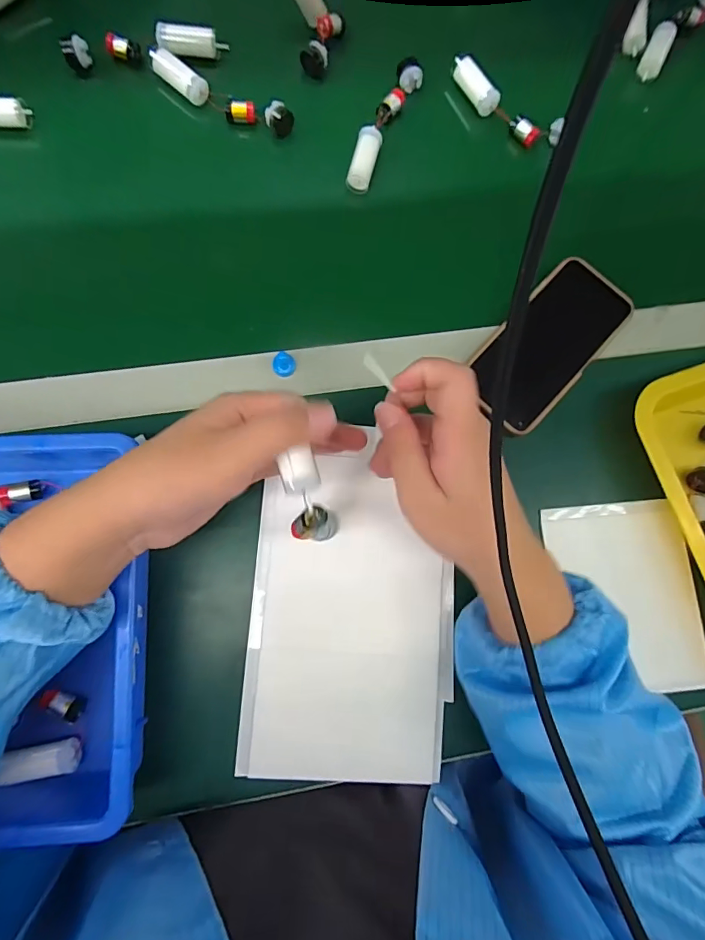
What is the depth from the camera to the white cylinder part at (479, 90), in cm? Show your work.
Edge pixels: (455, 57), (495, 111)
True span across the view ≈ 6.2 cm
Span in the image = √((495 - 455)² + (111 - 57)²) = 67 px
Focal length ≈ 470 px
Depth = focal length · true span / span in the image = 470 · 6.2 / 67 = 43.5 cm
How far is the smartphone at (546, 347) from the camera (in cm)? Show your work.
Edge pixels: (605, 278), (486, 413)
True span across the view ≈ 15.3 cm
Span in the image = √((605 - 486)² + (413 - 278)²) = 180 px
Depth = focal length · true span / span in the image = 470 · 15.3 / 180 = 40.0 cm
